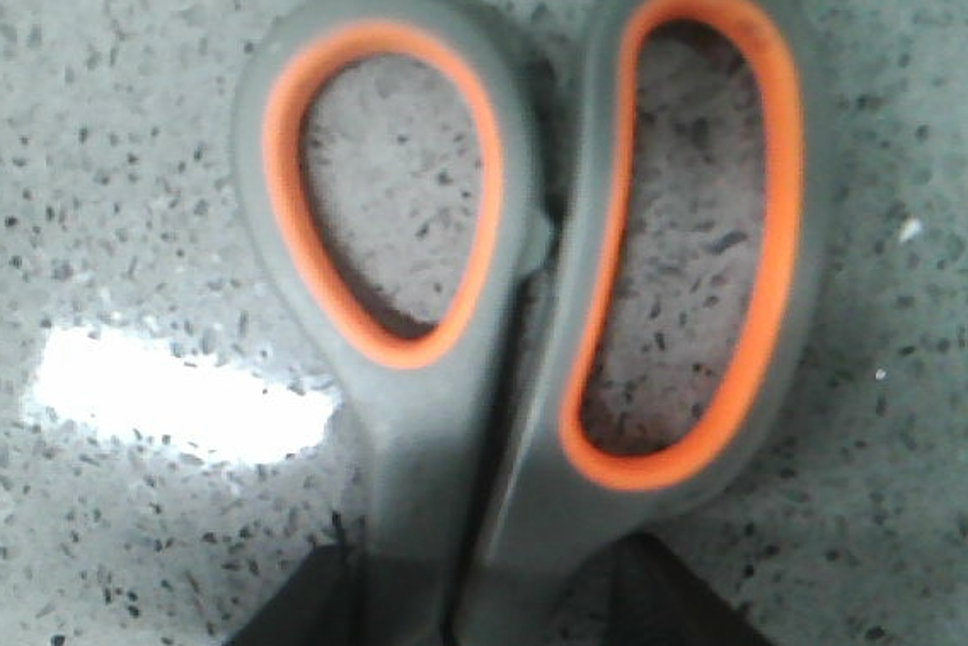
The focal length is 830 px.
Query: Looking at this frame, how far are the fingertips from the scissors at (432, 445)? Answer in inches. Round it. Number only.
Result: 1
